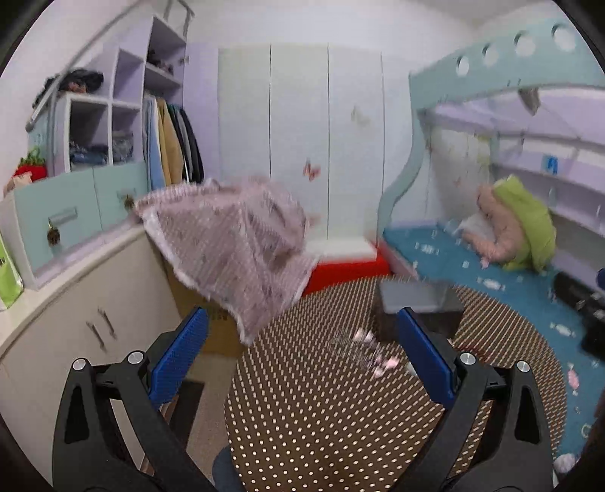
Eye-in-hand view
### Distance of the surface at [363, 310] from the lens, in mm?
I'd say 419 millimeters.

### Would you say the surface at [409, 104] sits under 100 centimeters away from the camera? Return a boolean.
False

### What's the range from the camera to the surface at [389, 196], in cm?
157.8 centimeters.

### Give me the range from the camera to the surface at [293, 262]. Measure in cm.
136.5 centimeters, roughly.

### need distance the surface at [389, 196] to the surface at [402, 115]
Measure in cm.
Close to 61.7 centimeters.

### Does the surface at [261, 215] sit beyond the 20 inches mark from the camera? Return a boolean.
True

